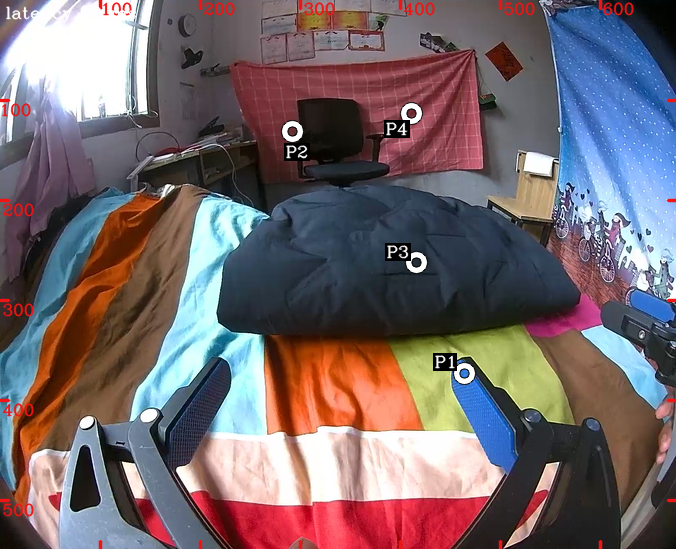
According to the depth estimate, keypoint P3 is 27.5 centimeters from the camera.
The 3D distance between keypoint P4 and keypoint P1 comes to 203.5 centimeters.
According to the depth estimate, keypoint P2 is 158.4 centimeters from the camera.
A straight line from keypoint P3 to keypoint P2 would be 173.4 centimeters long.
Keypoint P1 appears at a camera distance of 9.6 centimeters.
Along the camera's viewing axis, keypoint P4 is 156.6 centimeters out.
